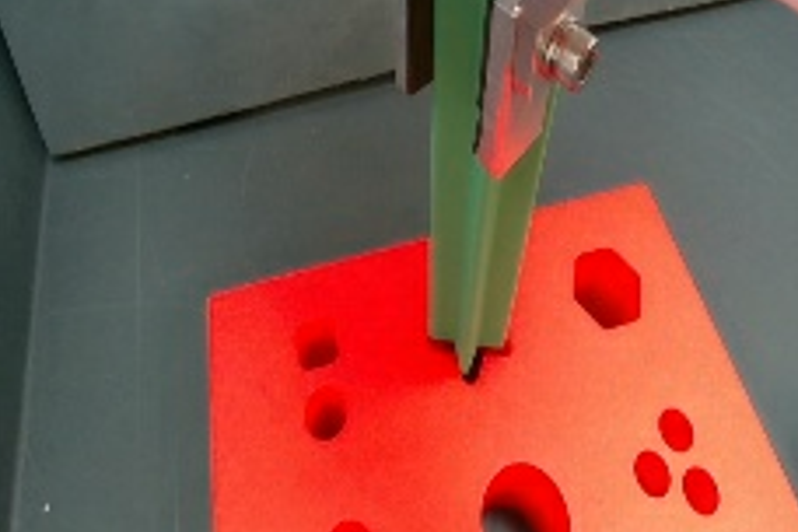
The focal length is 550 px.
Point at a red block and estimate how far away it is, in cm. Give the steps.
Location: (659, 505)
Endpoints: (211, 421), (757, 421)
Size in pixels = 757 − 211 = 546 px
Actual size ≈ 23.6 cm
Depth = focal length × actual size / size in pixels = 550 × 23.6 / 546 = 23.8 cm
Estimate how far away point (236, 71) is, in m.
0.36
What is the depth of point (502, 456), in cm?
22.8
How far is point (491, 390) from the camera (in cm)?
24.1
